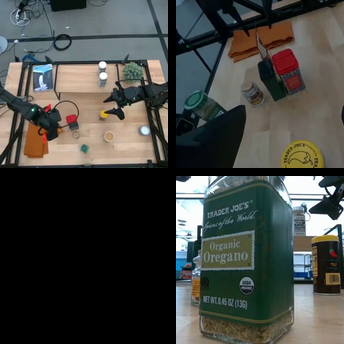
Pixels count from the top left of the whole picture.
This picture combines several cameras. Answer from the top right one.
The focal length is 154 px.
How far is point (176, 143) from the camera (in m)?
0.056
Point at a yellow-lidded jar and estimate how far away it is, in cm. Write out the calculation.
Location: (300, 155)
Opposite edges: (282, 155), (322, 155)
Apparent span = 322 − 282 = 40 px
Real span ≈ 4.6 cm
Distance = focal length × real span / apparent span = 154 × 4.6 / 40 = 17.7 cm
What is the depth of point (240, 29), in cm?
62.2
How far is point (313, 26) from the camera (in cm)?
50.5
